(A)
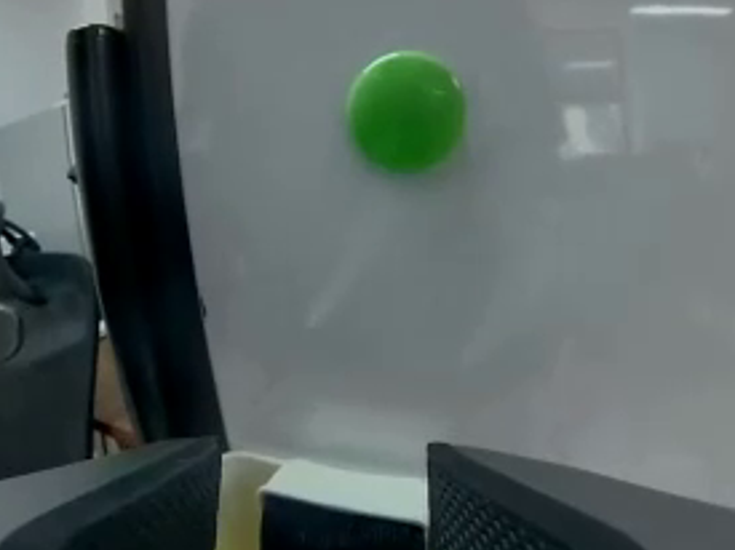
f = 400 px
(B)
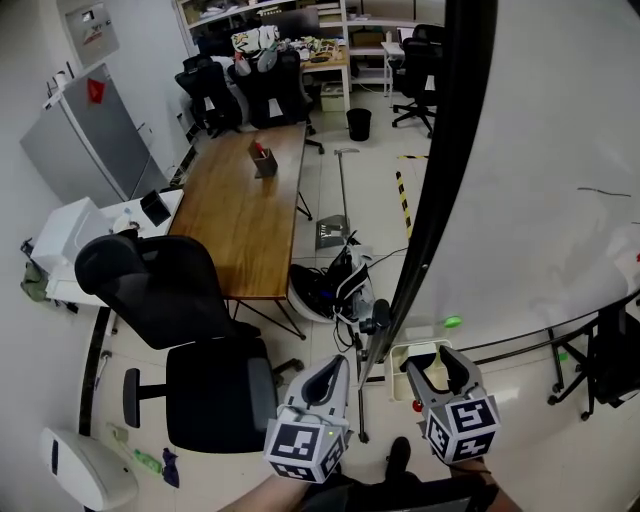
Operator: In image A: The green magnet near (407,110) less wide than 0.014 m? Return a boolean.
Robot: False
